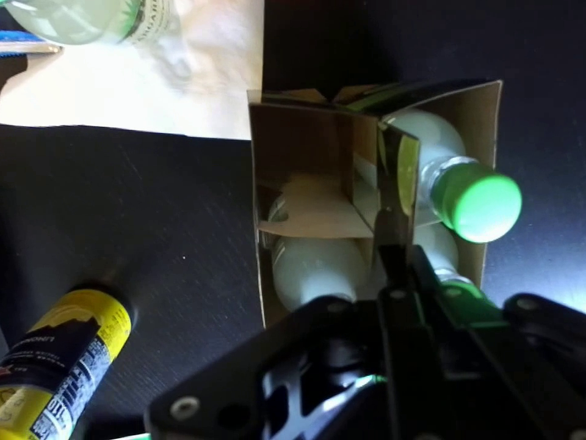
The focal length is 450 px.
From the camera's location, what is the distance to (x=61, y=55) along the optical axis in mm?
285

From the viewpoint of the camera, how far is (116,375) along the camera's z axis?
384 millimetres

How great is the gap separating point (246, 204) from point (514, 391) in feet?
0.868

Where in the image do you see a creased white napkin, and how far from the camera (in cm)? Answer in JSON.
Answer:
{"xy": [130, 98], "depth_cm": 29.7}

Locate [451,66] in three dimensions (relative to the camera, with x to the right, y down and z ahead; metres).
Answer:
(0.107, -0.103, 0.296)

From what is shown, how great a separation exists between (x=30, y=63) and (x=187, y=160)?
109 millimetres

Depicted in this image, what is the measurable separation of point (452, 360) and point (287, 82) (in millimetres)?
233

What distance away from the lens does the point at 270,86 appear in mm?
301

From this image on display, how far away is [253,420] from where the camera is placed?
8.7 centimetres

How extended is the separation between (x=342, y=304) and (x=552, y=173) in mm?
275

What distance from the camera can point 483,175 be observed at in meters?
0.148

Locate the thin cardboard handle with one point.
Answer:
(398, 178)

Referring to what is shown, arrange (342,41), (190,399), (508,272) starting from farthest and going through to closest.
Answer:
1. (508,272)
2. (342,41)
3. (190,399)

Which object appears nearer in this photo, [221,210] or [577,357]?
[577,357]

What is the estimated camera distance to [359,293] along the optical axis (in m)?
0.183

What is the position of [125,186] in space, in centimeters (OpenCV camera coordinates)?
(-11.8, -2.3, 32.6)

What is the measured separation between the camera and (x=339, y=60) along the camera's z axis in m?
0.295

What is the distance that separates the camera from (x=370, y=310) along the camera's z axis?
12.6 cm
